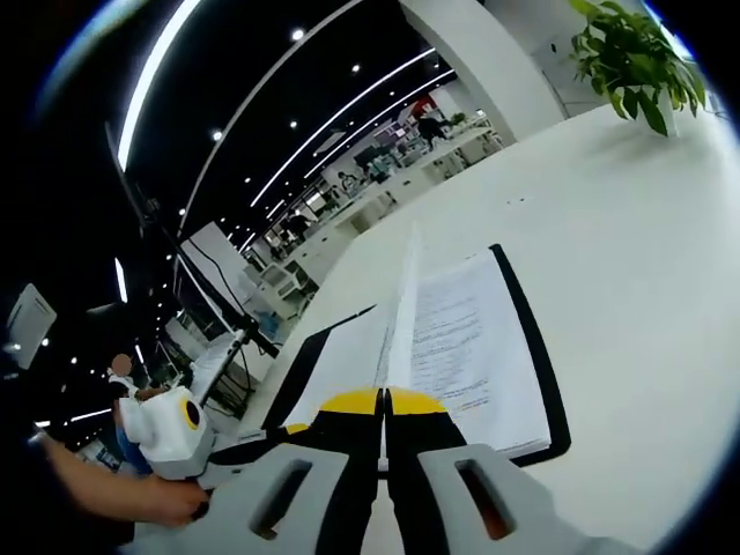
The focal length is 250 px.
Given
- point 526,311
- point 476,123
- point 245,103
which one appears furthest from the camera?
point 476,123

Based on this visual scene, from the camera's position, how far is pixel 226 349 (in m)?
0.48

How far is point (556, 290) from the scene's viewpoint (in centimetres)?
21.6

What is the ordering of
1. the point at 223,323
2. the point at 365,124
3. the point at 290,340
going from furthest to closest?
the point at 365,124 > the point at 290,340 > the point at 223,323

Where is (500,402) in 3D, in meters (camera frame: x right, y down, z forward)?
(0.097, 0.097, 0.163)

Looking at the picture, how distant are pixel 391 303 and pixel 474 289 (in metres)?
0.17

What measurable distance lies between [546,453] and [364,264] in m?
0.68

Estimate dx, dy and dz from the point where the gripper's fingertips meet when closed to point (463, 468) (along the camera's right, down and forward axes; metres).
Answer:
(0.020, -0.008, -0.073)

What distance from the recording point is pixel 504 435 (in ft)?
0.45

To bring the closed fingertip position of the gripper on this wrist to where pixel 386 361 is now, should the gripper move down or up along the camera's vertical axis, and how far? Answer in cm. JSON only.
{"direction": "down", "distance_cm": 4.1}

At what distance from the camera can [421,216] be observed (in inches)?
29.69

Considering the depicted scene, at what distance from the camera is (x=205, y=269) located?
3.56 m

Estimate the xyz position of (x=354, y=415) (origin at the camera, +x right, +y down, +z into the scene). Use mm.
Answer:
(-9, 48, 78)

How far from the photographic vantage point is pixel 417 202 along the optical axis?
3.096 feet

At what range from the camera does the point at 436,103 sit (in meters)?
5.00

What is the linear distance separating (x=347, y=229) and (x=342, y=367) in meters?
2.58

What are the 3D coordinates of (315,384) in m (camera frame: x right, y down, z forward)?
(-0.113, 0.178, 0.391)

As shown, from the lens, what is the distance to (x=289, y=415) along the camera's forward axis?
1.173 feet

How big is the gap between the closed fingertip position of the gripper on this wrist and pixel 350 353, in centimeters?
27.7

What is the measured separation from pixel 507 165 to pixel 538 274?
550 millimetres

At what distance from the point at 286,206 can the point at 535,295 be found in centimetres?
617.8

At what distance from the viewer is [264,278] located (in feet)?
10.77

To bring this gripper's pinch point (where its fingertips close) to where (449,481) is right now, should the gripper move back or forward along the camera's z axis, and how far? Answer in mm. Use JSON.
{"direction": "back", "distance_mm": 81}

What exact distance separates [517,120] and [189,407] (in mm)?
2923

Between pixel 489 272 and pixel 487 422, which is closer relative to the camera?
pixel 487 422

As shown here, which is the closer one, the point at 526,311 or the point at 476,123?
the point at 526,311
